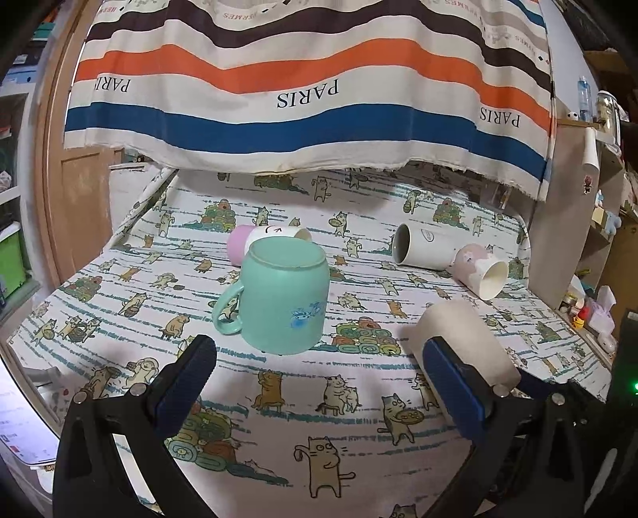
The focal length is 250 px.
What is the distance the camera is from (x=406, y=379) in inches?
8.18

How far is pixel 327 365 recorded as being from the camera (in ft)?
0.712

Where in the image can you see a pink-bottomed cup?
[245,243]

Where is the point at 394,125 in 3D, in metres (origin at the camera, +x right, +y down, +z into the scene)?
(0.125, -0.230, 0.337)

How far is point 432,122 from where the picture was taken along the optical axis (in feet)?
1.260

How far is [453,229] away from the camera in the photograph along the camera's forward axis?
0.514 meters

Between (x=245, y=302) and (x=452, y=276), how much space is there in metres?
0.428

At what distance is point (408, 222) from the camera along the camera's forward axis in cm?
51.0

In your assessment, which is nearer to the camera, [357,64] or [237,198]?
[357,64]

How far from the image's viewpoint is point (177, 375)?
2.91 inches

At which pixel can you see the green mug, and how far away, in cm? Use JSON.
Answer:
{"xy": [285, 297], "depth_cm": 19.7}

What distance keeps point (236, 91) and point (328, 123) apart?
202 millimetres

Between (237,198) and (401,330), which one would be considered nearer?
(401,330)

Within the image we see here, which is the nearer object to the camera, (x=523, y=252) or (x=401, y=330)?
(x=401, y=330)

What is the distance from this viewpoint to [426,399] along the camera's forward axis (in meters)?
0.189

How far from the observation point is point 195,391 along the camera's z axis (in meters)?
0.084

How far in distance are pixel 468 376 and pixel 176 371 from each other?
111 millimetres

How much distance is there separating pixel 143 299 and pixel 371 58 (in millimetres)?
503

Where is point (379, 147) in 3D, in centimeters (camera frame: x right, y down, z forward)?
(10.0, -19.1, 35.2)
